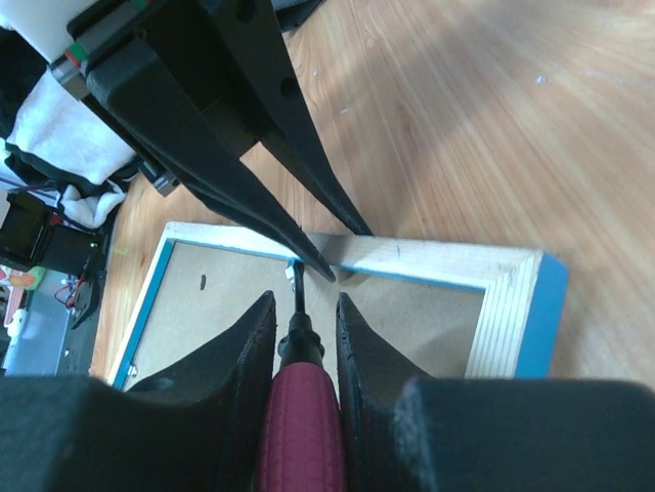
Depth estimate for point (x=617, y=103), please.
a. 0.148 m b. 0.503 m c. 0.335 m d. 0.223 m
a
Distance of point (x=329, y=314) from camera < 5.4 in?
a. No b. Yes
a
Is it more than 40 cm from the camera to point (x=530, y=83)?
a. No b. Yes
a
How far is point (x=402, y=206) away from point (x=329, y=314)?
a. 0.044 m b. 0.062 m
b
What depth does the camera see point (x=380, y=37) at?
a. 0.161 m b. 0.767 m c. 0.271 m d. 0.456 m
c
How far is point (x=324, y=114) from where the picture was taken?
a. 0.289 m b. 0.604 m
a
